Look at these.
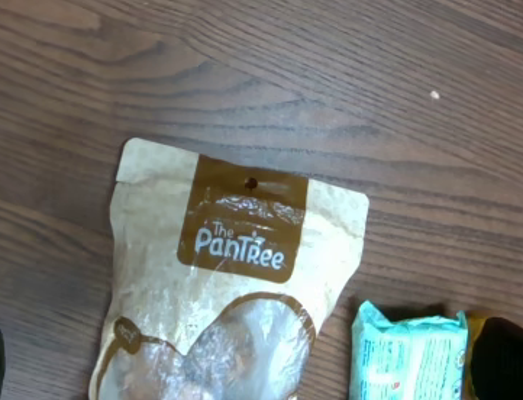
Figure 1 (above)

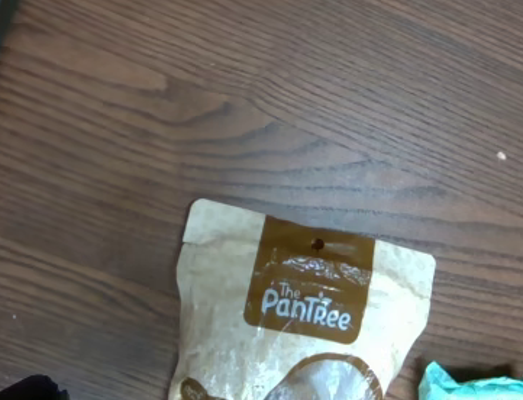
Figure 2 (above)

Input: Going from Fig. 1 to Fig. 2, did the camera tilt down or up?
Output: Up
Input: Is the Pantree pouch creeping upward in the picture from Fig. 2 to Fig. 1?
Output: Yes
